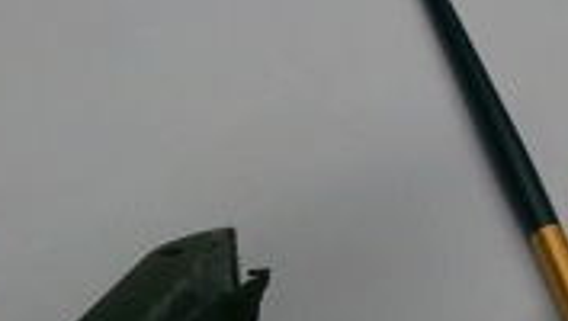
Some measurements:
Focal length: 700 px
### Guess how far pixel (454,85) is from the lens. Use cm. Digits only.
17.9

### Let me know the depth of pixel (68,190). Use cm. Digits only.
16.6

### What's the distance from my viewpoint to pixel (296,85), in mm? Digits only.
182

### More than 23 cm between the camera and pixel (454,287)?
no

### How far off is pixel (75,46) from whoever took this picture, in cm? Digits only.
19.2

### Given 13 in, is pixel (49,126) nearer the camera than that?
yes

